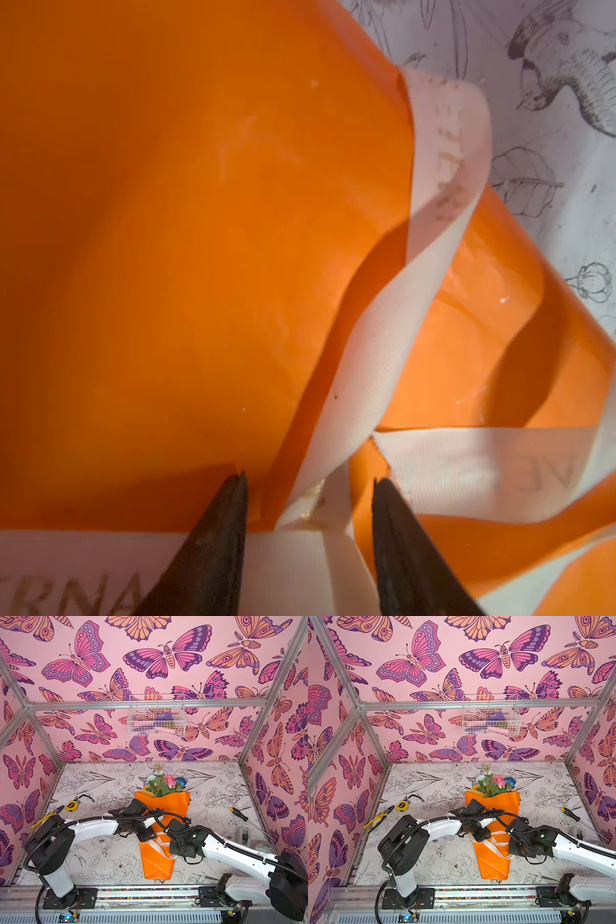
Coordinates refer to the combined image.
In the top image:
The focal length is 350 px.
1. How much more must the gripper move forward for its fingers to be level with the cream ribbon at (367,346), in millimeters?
Around 16mm forward.
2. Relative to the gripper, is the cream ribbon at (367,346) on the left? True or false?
false
